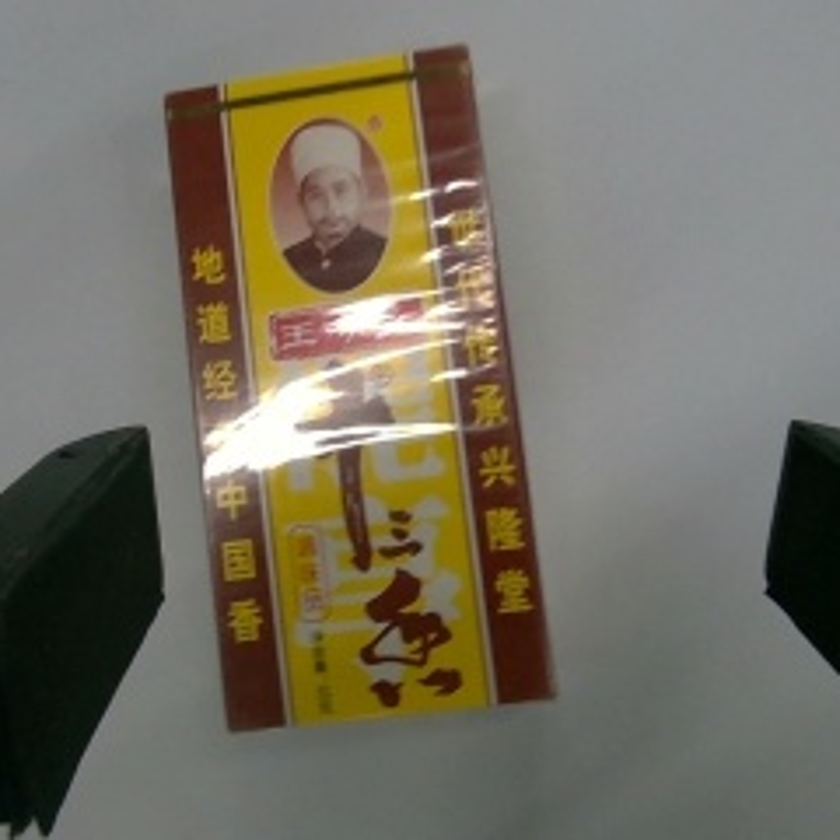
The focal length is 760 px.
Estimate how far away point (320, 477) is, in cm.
13.5
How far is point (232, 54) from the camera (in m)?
0.168
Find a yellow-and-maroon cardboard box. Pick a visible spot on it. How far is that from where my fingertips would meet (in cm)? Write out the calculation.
Where the fingertips would meet: at (450, 470), depth ≈ 11.4 cm
Yellow-and-maroon cardboard box: at (362, 446), depth ≈ 13.6 cm
Forward = object depth - fingertip depth = 13.6 - 11.4 = 2.2 cm
Right of the fingertips ≈ -1.4 cm
Down from the fingertips ≈ -0.3 cm
Total distance = sqrt(forward^2 + right^2 + down^2) = sqrt(2.2^2 + (-1.4)^2 + (-0.3)^2) = 2.6 cm
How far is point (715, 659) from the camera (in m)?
0.151
